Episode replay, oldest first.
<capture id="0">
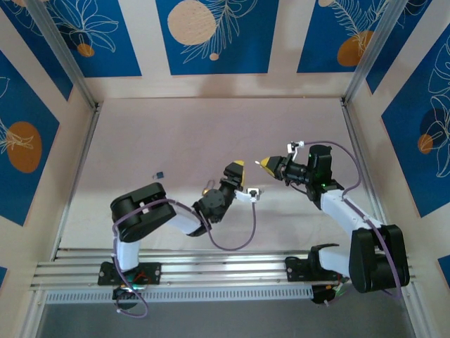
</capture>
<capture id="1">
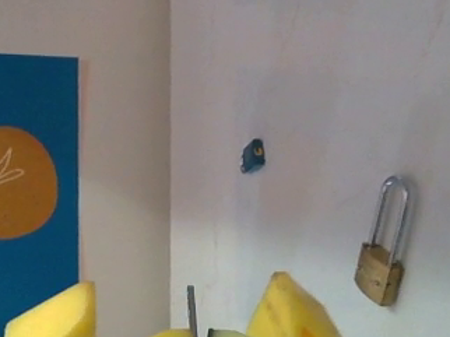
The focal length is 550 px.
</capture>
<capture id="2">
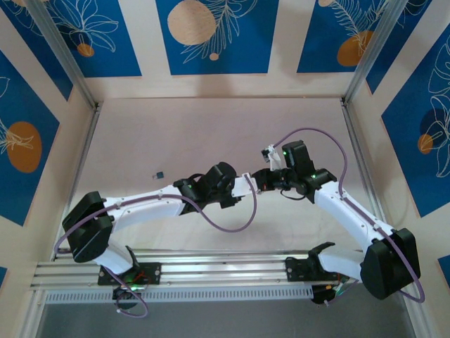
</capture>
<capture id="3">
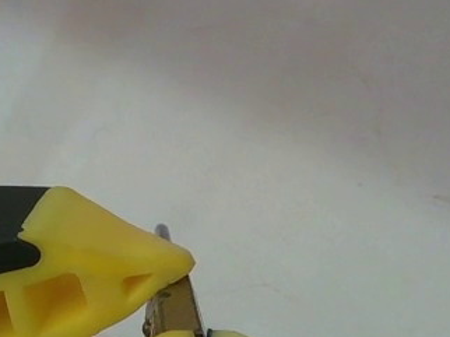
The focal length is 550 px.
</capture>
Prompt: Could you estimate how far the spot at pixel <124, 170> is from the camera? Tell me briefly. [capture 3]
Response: I'd say 348 mm.

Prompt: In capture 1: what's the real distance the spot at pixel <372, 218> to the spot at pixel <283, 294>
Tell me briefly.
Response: Straight line: 195 mm.

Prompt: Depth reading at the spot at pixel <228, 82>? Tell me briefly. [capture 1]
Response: It's roughly 578 mm from the lens.

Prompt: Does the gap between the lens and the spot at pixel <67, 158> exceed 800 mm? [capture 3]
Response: no

